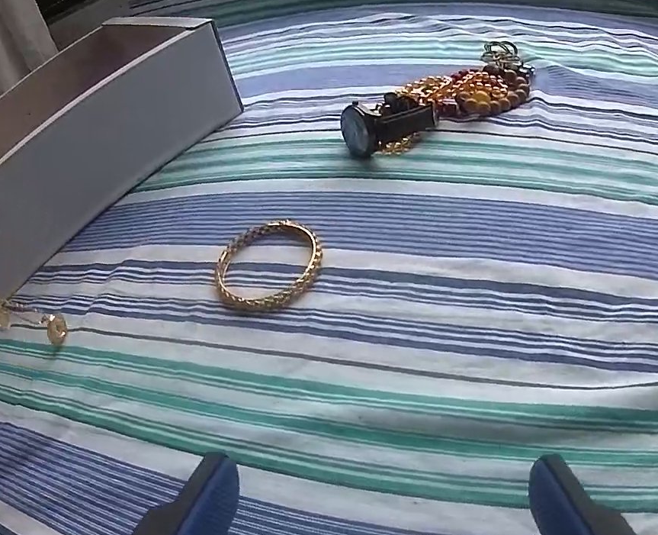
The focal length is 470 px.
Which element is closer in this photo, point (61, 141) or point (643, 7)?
point (61, 141)

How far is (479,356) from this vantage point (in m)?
0.21

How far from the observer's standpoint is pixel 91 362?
0.889ft

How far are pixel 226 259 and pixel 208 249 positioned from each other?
0.069 ft

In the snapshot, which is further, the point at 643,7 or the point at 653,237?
the point at 643,7

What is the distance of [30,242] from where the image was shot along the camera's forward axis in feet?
1.11

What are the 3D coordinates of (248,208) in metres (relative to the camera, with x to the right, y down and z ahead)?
(-0.057, -0.042, 0.329)

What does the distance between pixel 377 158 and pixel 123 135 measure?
21.3 centimetres

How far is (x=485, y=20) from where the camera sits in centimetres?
48.8

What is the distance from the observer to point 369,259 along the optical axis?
0.892 feet

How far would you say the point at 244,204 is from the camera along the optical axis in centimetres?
33.4

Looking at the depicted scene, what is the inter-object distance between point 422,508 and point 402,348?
0.08 meters

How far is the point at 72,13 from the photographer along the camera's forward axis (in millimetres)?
736

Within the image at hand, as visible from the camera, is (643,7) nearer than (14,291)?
No

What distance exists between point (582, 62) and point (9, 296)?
1.886ft

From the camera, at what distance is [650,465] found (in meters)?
0.16

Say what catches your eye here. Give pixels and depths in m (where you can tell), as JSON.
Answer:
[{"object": "woven gold bangle", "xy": [271, 268]}, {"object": "blue-faced watch", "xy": [380, 127], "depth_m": 0.315}]

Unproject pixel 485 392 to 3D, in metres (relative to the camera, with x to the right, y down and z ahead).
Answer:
(0.072, 0.057, 0.202)
